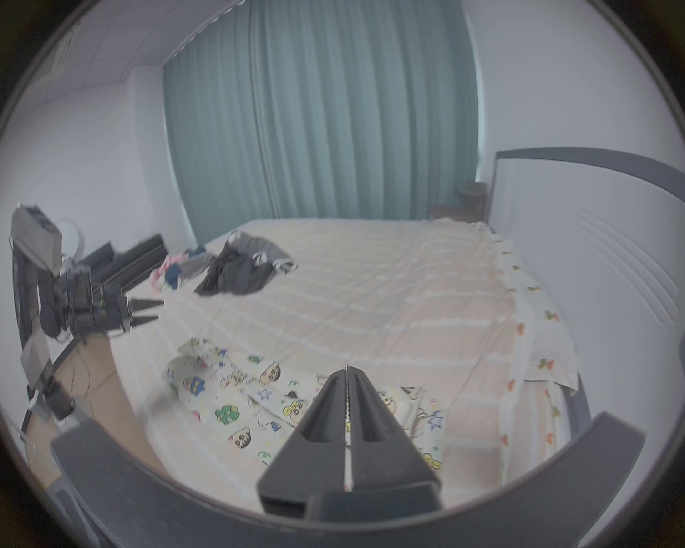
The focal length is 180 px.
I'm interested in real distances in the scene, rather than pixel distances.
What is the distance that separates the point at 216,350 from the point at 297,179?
1505mm

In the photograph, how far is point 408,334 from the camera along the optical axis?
1.142 feet

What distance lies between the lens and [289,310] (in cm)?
52.6

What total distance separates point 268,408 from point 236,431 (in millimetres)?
75

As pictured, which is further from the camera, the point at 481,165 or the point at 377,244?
the point at 481,165

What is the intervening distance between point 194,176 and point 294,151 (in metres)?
1.45

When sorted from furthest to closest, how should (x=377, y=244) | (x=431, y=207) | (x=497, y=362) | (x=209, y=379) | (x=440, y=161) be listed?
(x=431, y=207) > (x=440, y=161) > (x=377, y=244) > (x=209, y=379) > (x=497, y=362)

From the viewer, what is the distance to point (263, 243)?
0.90 m

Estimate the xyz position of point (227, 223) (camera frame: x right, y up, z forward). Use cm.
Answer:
(-136.1, 59.6, 194.1)

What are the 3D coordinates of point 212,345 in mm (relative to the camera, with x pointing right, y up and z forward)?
(-338, -185, 401)

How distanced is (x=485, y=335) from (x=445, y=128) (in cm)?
144.6

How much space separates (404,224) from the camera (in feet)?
3.50

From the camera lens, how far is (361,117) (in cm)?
108.8

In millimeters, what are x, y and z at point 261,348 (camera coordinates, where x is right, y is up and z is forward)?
(-199, -182, 416)

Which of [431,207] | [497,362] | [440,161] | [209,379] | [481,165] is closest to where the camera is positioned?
[497,362]

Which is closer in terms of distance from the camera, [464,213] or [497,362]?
[497,362]

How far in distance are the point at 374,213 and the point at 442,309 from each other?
127.2 cm

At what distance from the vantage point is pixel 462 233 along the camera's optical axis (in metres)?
0.65

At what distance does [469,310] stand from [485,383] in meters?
0.14

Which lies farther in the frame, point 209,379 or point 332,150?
point 332,150

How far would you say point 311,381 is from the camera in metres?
0.33

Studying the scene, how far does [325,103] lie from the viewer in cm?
108.3

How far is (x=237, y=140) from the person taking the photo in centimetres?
137.7
